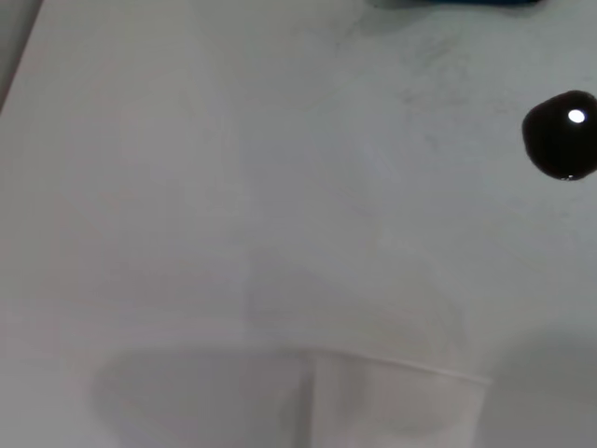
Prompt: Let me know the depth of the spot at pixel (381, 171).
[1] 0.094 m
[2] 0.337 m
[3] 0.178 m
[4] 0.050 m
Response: [2] 0.337 m

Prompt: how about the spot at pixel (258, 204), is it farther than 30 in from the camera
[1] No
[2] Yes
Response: [1] No

